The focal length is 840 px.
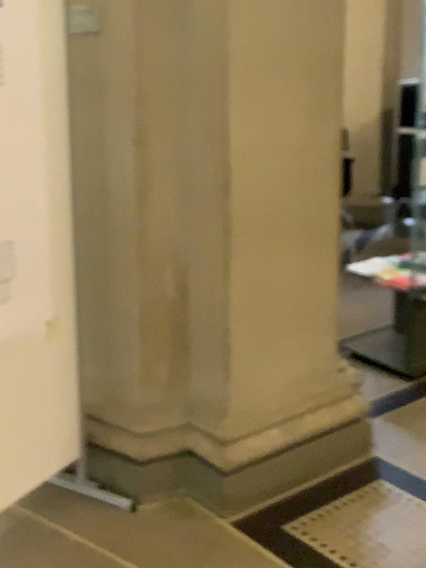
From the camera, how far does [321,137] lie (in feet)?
9.20

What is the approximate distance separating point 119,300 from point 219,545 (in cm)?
83

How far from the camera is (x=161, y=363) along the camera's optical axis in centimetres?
291

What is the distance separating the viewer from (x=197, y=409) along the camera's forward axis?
2.94 metres

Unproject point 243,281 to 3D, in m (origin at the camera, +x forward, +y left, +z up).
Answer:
(2.74, -0.10, 0.01)

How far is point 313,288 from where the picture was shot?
2.98m

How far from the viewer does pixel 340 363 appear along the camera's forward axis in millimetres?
3253

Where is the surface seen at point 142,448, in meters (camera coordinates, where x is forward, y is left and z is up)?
(2.90, 0.24, -0.55)

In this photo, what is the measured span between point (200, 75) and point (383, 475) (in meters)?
1.53

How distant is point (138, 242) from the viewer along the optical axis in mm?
2767

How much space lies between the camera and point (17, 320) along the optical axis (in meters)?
2.50

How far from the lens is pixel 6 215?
7.83 ft

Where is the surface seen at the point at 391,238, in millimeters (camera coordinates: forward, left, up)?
(4474, -947, 242)

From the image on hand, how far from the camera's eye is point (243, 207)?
2672mm
